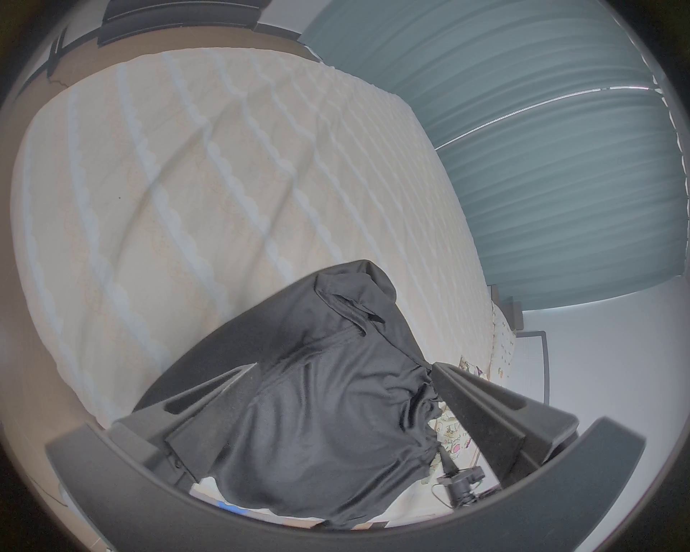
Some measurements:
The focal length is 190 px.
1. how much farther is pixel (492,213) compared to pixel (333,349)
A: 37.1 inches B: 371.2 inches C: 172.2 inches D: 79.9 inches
A
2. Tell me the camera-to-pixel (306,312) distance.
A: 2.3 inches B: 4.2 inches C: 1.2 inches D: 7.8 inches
D
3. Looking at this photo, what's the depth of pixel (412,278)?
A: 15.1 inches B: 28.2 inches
A
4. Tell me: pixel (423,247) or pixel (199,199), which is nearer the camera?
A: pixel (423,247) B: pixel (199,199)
B
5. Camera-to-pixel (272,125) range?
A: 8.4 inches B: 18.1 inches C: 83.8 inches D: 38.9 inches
A
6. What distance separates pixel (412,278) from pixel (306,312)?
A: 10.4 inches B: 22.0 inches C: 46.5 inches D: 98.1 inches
A
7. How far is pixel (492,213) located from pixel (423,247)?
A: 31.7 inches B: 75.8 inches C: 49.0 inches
C
